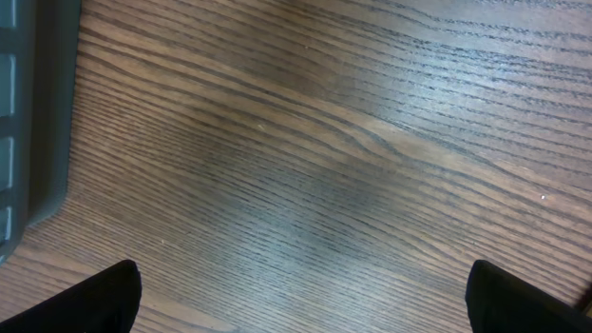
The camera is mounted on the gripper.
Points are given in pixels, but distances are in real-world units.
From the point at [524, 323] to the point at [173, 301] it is 20.5cm.
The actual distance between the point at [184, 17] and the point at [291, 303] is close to 17.6cm.
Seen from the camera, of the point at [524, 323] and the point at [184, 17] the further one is the point at [184, 17].
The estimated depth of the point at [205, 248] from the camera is 19.4cm.
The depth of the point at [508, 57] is 14.0cm.
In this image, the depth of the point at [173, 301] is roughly 21.0cm.
